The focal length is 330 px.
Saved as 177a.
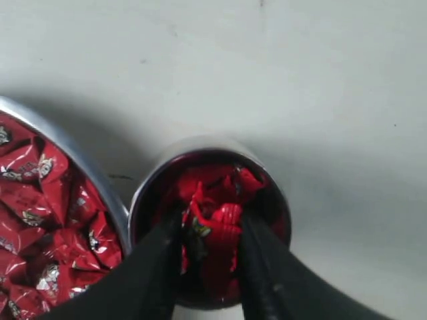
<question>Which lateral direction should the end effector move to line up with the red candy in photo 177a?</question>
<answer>left</answer>
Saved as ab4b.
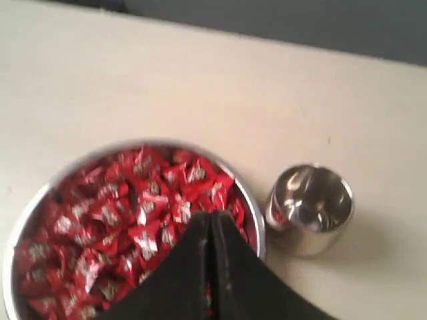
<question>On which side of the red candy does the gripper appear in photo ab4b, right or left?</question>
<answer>right</answer>
